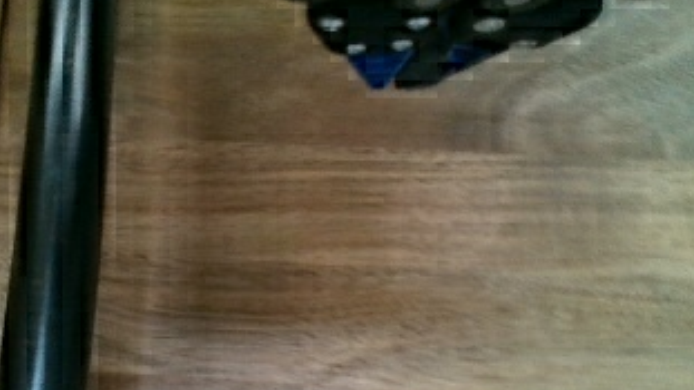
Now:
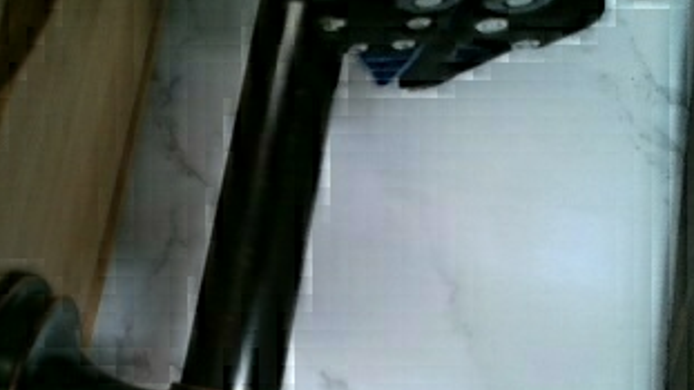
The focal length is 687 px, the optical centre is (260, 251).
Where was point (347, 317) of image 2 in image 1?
out of view
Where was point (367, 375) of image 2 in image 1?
out of view
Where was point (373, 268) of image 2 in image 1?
out of view
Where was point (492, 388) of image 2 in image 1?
out of view
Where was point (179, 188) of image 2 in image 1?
out of view
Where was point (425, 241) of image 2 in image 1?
out of view
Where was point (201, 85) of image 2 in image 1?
out of view
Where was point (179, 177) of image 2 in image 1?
out of view
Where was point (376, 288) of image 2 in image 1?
out of view
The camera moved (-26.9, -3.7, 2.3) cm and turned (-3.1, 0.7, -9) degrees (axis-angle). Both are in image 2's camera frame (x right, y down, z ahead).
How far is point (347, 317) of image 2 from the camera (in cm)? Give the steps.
In image 1: out of view, so can't triangulate
Estimated depth ~ 23.1 cm
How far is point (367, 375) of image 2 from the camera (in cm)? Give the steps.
In image 1: out of view, so can't triangulate
Estimated depth ~ 22.8 cm
